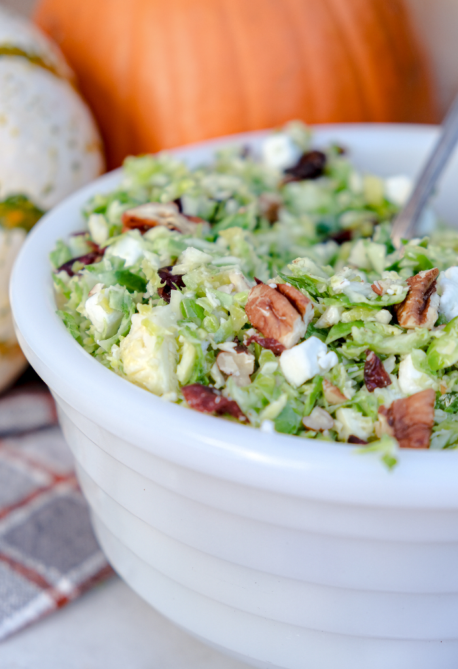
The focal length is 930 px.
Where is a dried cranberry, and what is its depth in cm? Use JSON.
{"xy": [211, 400], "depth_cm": 23.9}
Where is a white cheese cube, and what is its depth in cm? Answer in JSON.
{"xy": [306, 361], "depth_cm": 24.5}
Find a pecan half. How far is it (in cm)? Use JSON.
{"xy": [158, 218], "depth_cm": 32.1}
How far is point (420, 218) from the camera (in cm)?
39.5
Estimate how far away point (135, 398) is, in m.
0.24
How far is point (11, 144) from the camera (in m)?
0.39
